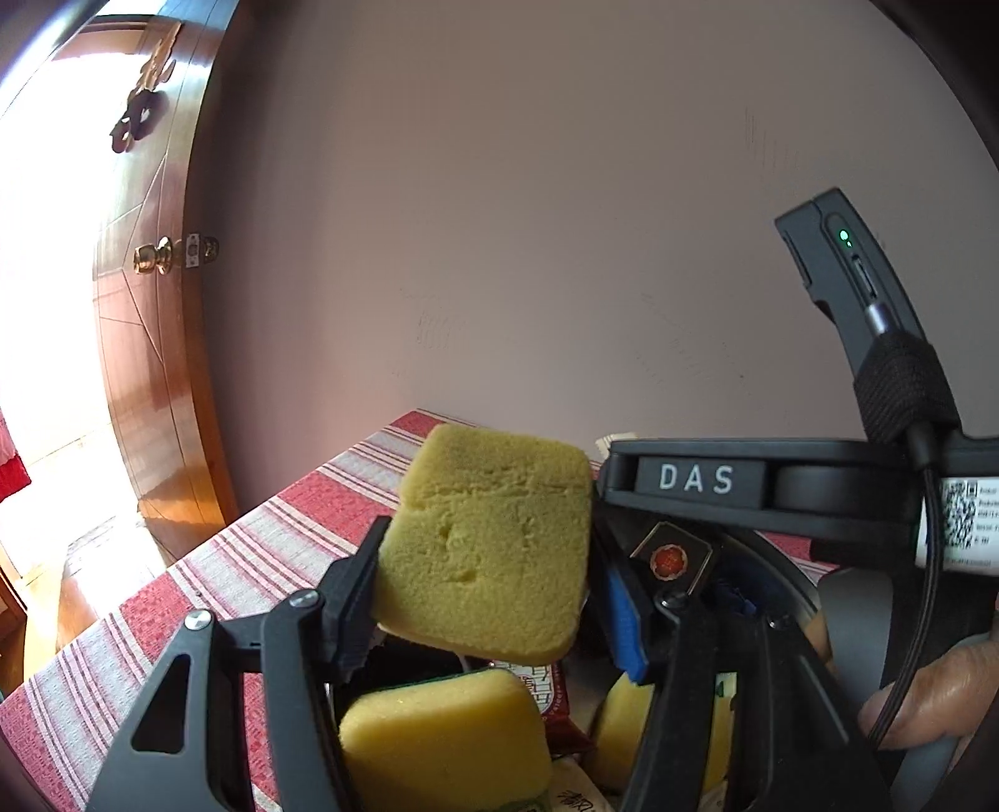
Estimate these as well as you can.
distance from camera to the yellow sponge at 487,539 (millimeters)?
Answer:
Depth: 97 mm.
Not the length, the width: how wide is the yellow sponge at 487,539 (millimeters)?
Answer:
Looks like 53 mm.
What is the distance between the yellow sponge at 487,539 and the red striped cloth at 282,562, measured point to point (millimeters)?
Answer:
I'd say 213 mm.
